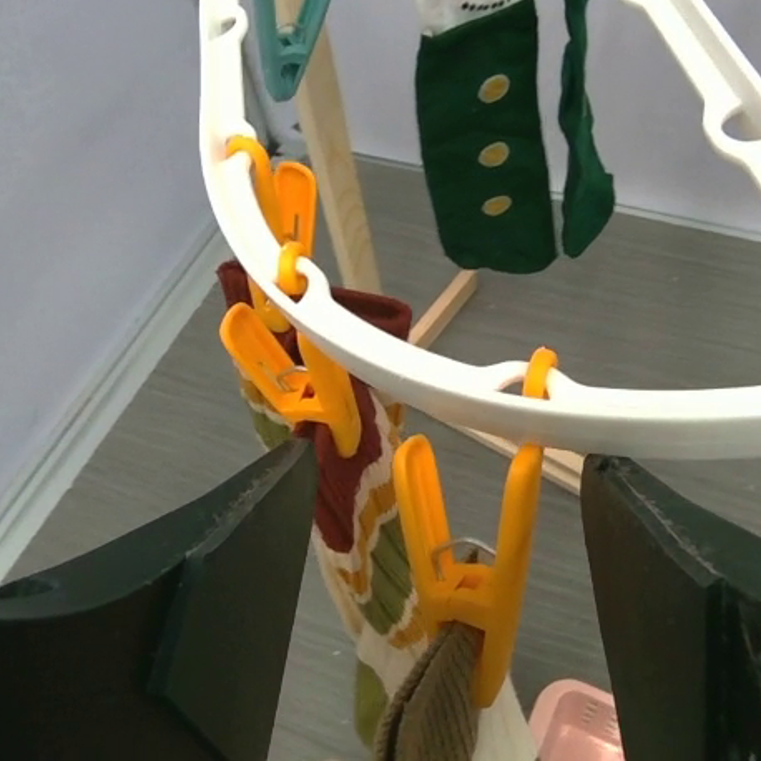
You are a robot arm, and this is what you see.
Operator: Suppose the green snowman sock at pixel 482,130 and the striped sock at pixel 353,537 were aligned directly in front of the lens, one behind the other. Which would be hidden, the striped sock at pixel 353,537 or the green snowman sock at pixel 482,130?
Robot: The green snowman sock.
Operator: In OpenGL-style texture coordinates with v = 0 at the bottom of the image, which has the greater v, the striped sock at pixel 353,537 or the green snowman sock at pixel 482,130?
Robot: The green snowman sock.
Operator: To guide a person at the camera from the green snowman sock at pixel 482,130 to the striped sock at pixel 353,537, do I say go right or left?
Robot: Left.
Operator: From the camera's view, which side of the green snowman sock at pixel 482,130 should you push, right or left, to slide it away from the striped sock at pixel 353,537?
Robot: Left.
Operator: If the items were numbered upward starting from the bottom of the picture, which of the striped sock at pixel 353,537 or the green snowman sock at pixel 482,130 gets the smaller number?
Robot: The striped sock.
